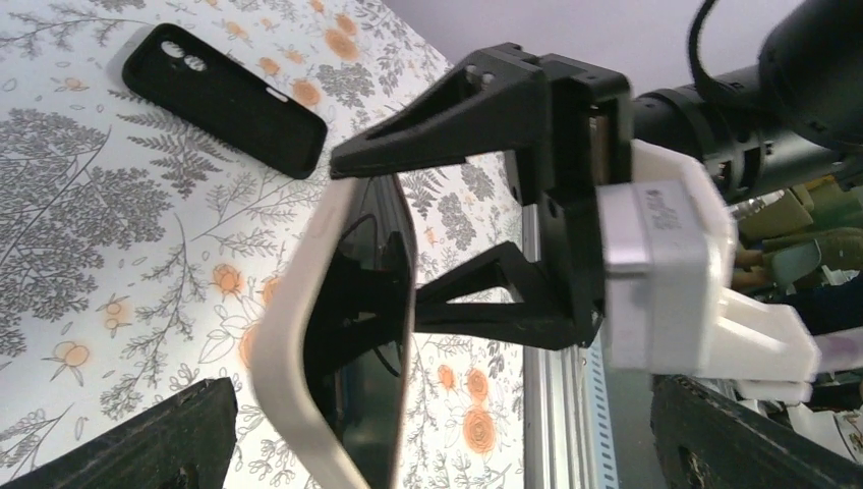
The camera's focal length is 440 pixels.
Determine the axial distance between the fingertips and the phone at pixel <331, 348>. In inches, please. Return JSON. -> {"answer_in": 0.9}
